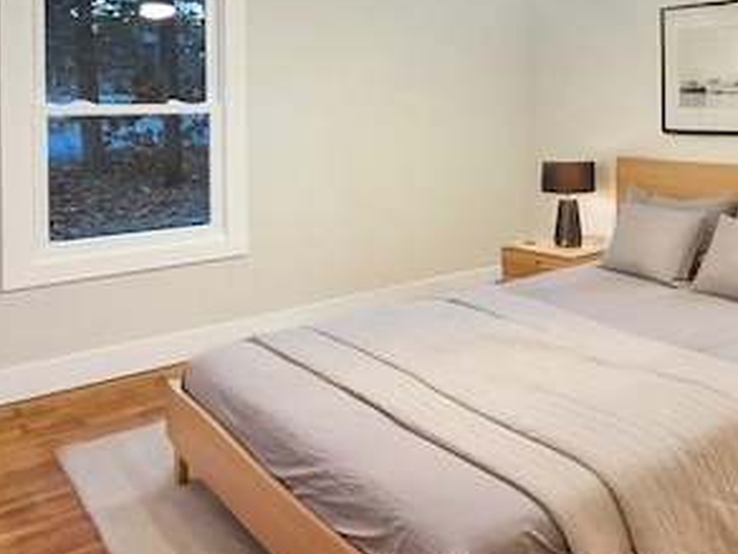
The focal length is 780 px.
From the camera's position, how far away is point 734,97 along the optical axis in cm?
406

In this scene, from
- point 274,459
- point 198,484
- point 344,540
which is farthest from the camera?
point 198,484

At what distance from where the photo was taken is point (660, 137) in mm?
4557

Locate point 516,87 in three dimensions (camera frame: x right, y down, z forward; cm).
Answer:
(110, -140, 556)

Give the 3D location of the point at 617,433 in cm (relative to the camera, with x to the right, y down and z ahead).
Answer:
(70, 44, 210)

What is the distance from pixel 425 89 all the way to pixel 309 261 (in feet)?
4.59

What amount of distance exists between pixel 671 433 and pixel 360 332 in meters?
1.39

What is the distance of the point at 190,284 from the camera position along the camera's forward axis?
4.64m

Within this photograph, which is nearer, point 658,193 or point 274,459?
point 274,459

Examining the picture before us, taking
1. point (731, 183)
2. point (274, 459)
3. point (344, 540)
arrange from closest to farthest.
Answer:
point (344, 540) → point (274, 459) → point (731, 183)

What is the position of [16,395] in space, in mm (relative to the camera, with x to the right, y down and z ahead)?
(-1654, 558, 4210)

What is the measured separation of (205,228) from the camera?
4722 millimetres

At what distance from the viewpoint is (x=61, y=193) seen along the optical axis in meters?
4.37

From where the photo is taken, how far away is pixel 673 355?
2.67 m

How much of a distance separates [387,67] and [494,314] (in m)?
2.34

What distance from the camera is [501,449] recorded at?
2090 millimetres

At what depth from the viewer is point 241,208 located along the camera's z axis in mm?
4688

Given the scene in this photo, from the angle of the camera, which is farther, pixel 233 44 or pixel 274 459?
pixel 233 44

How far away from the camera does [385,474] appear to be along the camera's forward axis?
2.05 metres

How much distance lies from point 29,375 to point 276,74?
2.04 metres

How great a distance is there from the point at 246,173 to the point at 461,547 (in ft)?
10.8

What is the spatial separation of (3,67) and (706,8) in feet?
11.9
